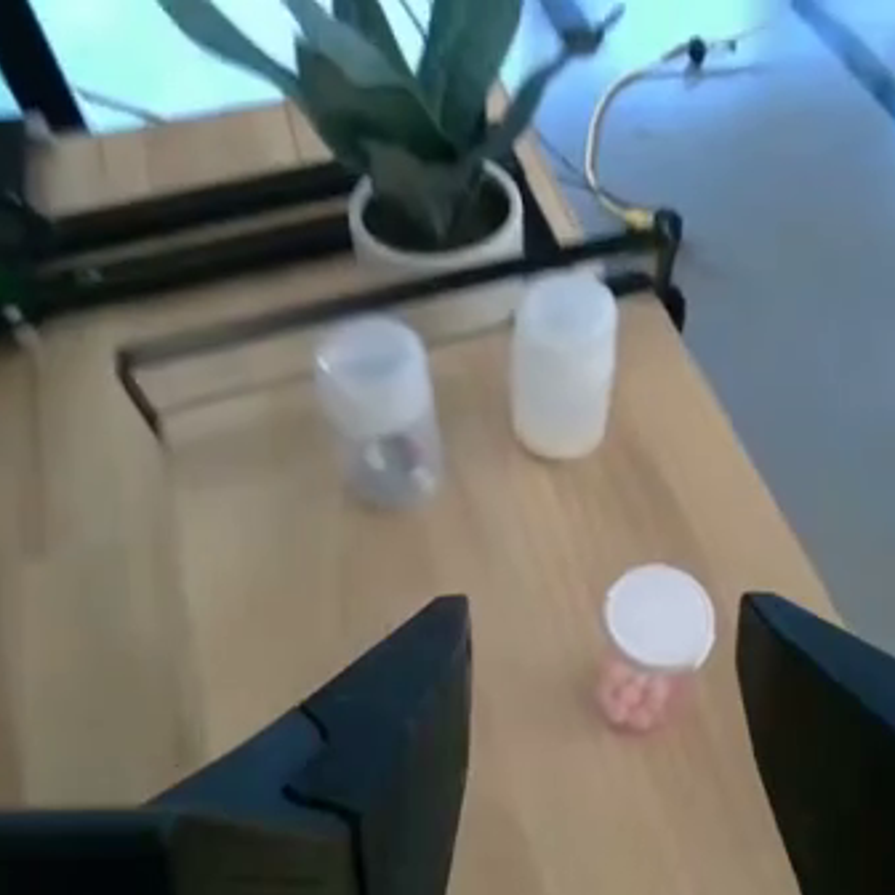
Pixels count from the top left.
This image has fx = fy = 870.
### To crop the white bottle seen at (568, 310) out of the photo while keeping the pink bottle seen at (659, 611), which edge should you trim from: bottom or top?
top

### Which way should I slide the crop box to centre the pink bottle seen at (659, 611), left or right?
right

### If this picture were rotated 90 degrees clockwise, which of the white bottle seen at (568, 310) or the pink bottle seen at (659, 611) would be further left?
the pink bottle

